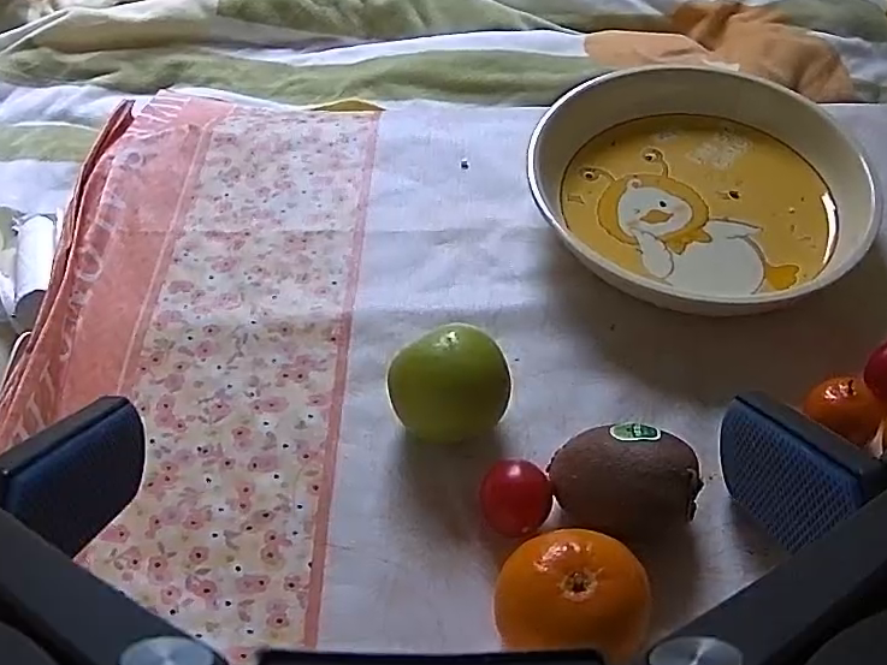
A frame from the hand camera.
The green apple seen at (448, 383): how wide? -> ~5.3 cm
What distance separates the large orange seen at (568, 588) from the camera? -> ~29.7 cm
